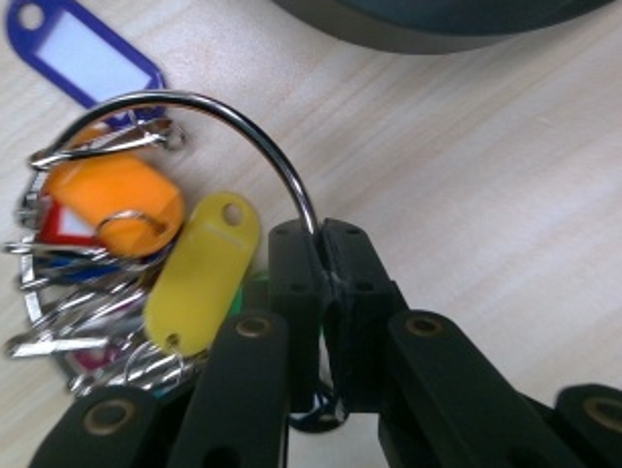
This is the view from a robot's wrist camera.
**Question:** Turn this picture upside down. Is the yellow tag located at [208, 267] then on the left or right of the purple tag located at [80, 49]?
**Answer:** left

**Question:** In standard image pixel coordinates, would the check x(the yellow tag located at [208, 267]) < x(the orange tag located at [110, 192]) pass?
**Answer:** no

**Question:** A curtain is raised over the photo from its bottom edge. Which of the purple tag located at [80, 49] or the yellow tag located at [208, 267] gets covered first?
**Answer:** the yellow tag

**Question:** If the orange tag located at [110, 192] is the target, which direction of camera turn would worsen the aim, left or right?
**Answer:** right

